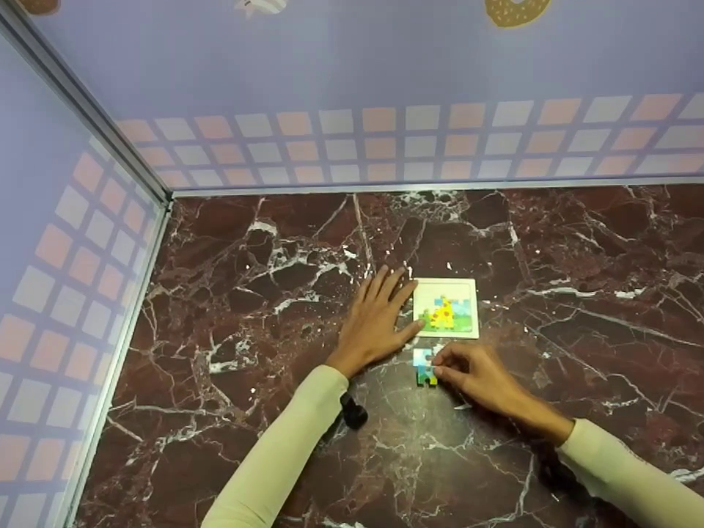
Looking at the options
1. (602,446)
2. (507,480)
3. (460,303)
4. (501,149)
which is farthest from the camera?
(501,149)

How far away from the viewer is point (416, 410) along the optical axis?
1.983 ft

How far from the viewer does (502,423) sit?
58.8cm

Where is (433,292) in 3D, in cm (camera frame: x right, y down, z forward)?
(14.6, 5.2, 69.0)

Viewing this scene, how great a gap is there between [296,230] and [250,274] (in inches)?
5.03

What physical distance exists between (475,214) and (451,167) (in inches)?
4.48

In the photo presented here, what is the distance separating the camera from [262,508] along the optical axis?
1.513 ft

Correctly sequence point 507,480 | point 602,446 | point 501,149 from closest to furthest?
1. point 602,446
2. point 507,480
3. point 501,149

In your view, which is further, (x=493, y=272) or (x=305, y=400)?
(x=493, y=272)

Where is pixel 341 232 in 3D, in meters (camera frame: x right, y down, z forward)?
(-0.021, -0.064, 0.776)

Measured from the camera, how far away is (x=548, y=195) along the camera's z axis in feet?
2.529

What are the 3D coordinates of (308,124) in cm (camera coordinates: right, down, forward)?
(-8.1, -25.9, 72.0)

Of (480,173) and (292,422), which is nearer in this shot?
(292,422)

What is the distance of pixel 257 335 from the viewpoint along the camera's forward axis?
69.0 centimetres

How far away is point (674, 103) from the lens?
25.39 inches

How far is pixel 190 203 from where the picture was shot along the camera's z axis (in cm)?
85.1

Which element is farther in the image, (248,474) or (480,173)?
(480,173)

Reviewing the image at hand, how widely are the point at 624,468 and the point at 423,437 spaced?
25.5 centimetres

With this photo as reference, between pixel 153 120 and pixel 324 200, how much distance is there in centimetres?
34.8

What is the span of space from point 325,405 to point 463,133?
1.768 ft

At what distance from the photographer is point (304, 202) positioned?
32.29 inches

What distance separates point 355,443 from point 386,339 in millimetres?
167

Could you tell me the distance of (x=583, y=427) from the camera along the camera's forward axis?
47.3 centimetres
